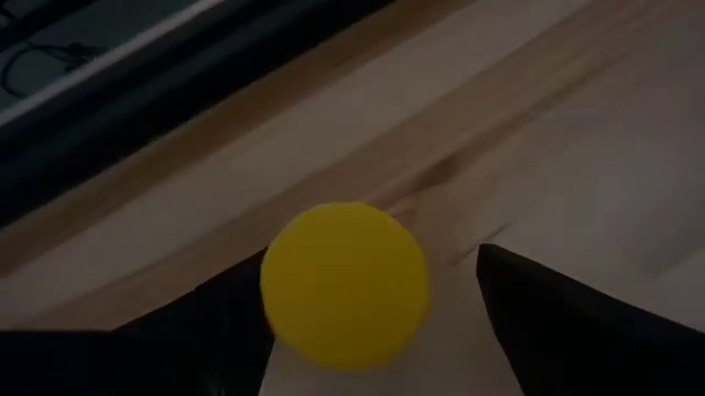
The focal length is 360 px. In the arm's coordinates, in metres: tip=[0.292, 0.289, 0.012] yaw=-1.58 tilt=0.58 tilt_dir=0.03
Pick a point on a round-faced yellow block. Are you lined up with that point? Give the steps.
Round-faced yellow block: at (344, 282)
Where the gripper would land: (388, 263)
Error right in the picture: about -0.011 m
Error up in the picture: about -0.006 m
Picture right, in the arm's axes = (cos(yaw), sin(yaw)) = (cos(-1.58), sin(-1.58)) = (-0.009, -1.000)
Picture up, in the arm's axes = (-sin(yaw), cos(yaw)) = (1.000, -0.009)
Move = error right * picture right + error up * picture up = -0.011 * (-0.009, -1.000) + (-0.006) * (1.000, -0.009) = (-0.006, 0.011) m
Target = tip + move = (0.292, 0.289) + (-0.006, 0.011) = (0.286, 0.300) m
Distance to move = sqrt((-0.006)^2 + 0.011^2) = 0.013 m
Lined up (within 0.02 m)? 0.013 < 0.02, so yes
